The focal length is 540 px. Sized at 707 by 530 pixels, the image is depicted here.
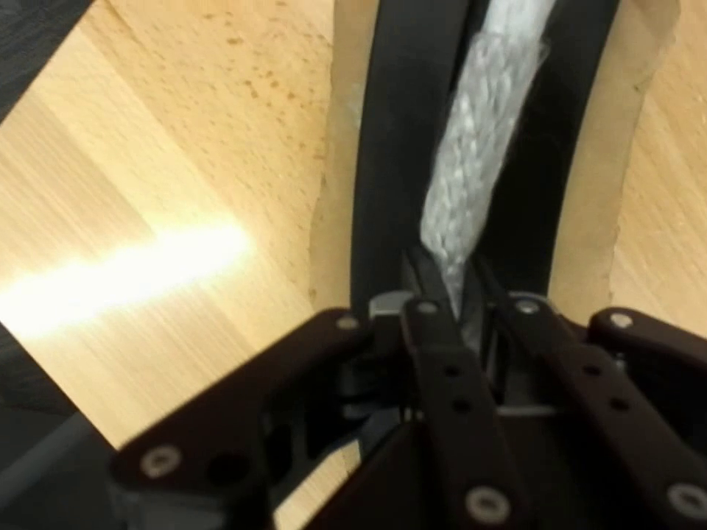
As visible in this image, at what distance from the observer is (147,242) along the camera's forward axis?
28.1cm

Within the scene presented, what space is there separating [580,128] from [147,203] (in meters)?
0.204

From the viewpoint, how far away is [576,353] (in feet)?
0.333

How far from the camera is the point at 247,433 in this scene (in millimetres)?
87

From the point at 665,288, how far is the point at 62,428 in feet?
3.549

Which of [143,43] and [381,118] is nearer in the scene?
[381,118]

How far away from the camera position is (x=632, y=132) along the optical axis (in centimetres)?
16.9

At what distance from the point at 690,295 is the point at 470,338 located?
4.91 inches

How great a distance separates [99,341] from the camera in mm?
309

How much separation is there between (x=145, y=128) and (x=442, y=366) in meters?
0.217

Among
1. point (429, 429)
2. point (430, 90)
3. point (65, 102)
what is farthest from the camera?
point (65, 102)

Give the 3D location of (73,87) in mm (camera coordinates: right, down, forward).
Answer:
(-135, -86, 261)

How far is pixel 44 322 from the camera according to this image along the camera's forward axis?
31.4cm

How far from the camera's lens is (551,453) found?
0.085 m

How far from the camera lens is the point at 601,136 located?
168mm

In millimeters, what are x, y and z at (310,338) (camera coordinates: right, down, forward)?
(-9, 15, 113)

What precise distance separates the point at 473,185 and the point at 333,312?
0.176 ft

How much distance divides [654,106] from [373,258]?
12.7cm

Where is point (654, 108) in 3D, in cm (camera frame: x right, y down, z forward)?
(11.6, -6.0, 20.8)

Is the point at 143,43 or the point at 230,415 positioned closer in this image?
the point at 230,415

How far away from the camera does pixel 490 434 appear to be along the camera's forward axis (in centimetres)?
7.8

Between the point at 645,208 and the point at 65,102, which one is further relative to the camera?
the point at 65,102

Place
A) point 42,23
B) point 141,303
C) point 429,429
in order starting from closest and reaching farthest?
point 429,429
point 141,303
point 42,23
